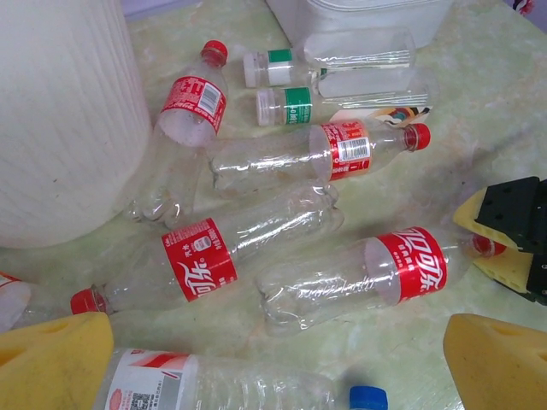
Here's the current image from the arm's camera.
Relative to my fingers, the bottle at 198,258 is on my left.
In the gripper's forward direction, the gap from the tips to the bottle at 198,258 measures 6 in.
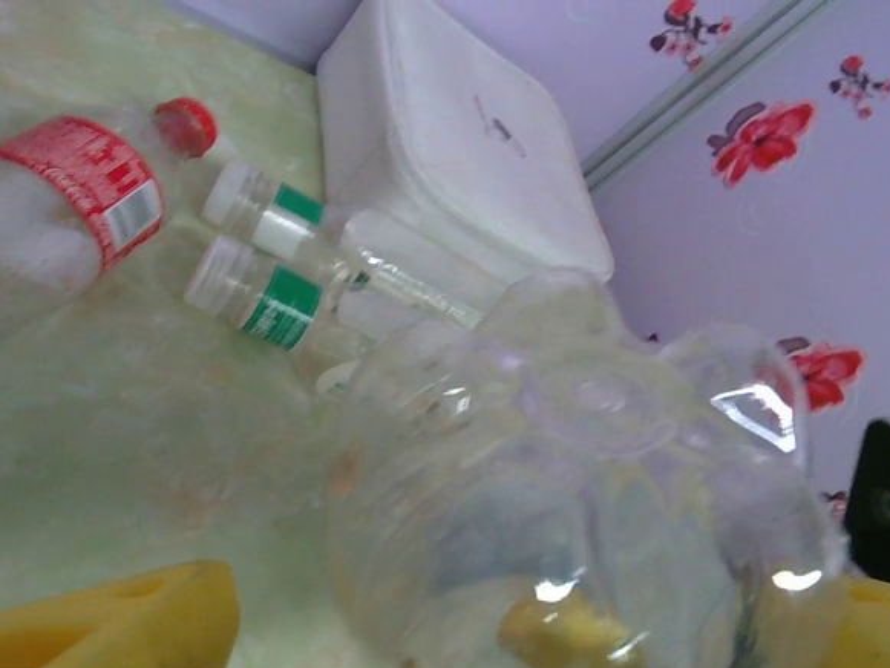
Relative to my fingers, the bottle at 89,180 is on my left.
In the gripper's forward direction, the gap from the tips to the bottle at 89,180 measures 7 in.
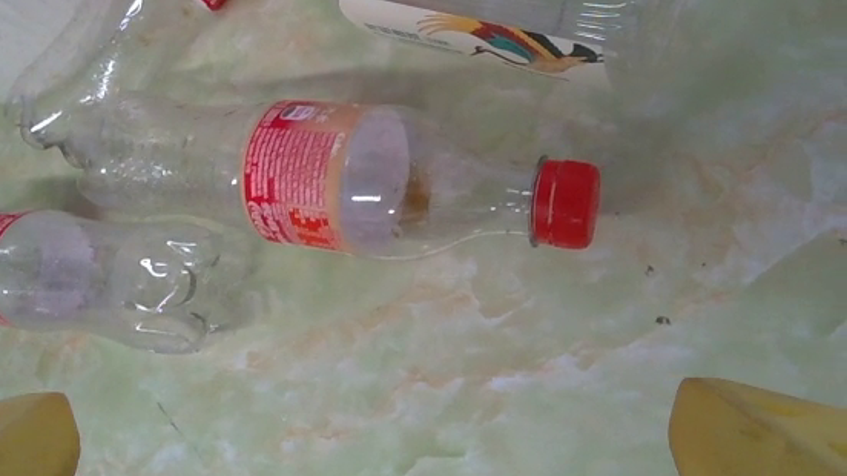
Relative to my fingers, the red cap at 568,185 is on my right.
In the gripper's forward direction, the gap from the tips to the red cap at 568,185 measures 4 in.
